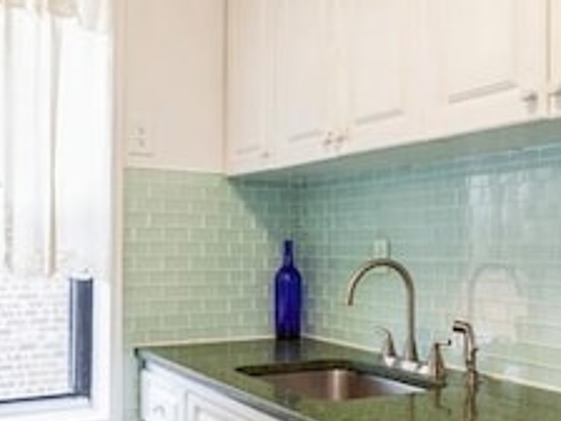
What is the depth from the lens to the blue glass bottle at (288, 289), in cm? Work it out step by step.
Edge pixels: (287, 238), (287, 341)
Physical span across the line of sight ~ 36.7 cm
Span in the image = 341 - 238 = 103 px
Focal length ~ 730 px
Depth = focal length * physical span / span in the image = 730 * 36.7 / 103 = 260.1 cm
